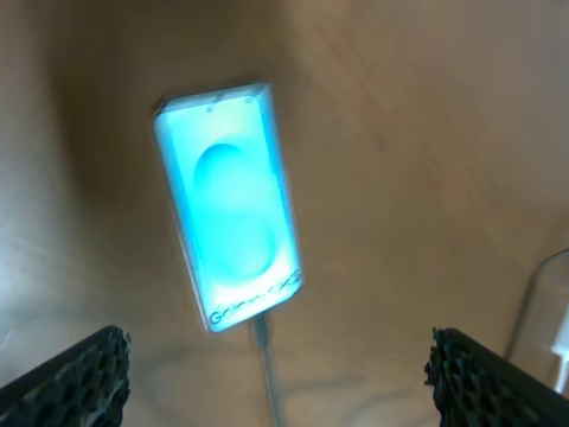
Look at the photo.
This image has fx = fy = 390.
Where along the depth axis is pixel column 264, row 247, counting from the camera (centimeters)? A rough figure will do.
roughly 26 cm

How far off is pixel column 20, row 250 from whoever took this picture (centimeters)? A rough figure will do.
roughly 19 cm

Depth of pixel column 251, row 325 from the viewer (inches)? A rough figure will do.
roughly 11 in

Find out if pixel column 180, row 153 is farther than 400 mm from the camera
no

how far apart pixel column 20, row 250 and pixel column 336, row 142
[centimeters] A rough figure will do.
roughly 21 cm

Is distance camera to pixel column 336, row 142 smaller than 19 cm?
no

